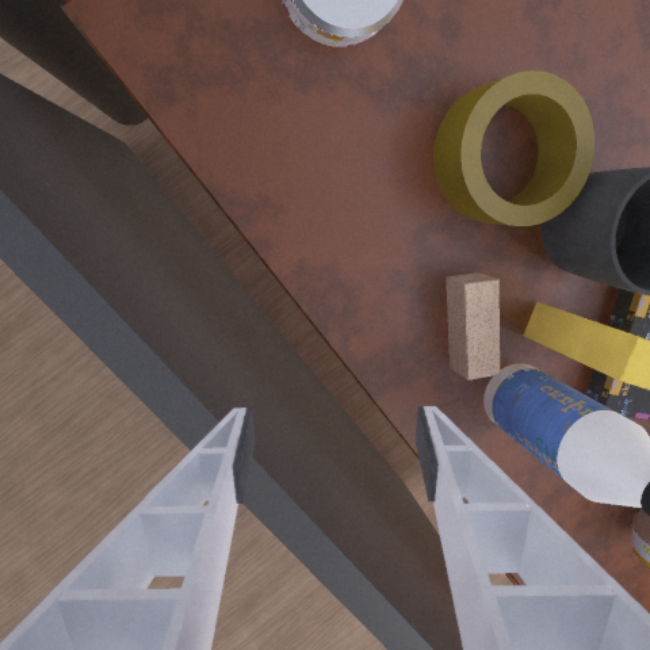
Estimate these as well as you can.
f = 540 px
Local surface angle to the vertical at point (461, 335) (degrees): 2°
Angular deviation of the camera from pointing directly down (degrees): 19°
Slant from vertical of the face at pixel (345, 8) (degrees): 90°
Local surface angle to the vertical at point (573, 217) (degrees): 2°
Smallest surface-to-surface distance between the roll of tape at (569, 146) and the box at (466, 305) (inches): 1.6in
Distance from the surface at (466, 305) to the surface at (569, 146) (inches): 5.4in
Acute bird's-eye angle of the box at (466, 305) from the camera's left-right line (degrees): 84°
